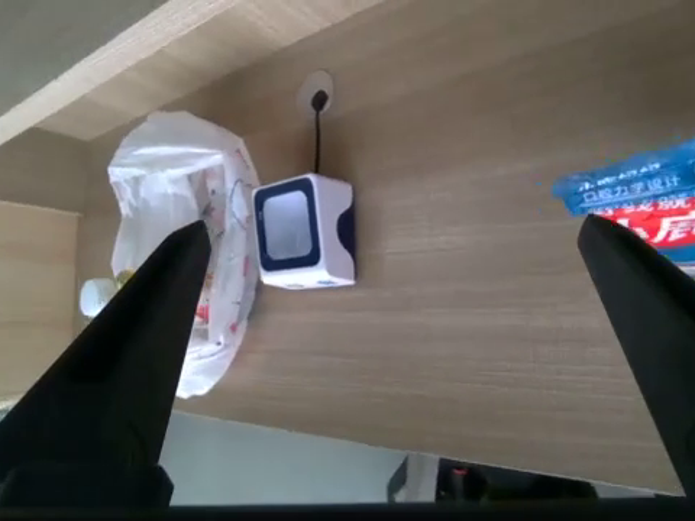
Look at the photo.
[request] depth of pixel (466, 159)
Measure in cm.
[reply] Maybe 44.6 cm.
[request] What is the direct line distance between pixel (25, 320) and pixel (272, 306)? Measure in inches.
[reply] Around 20.4 in, point to point.
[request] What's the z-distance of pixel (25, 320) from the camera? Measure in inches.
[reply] That's 31.9 in.
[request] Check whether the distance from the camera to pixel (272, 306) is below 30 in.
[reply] yes
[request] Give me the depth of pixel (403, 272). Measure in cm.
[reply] About 47.4 cm.
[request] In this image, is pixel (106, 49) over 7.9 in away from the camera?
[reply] yes
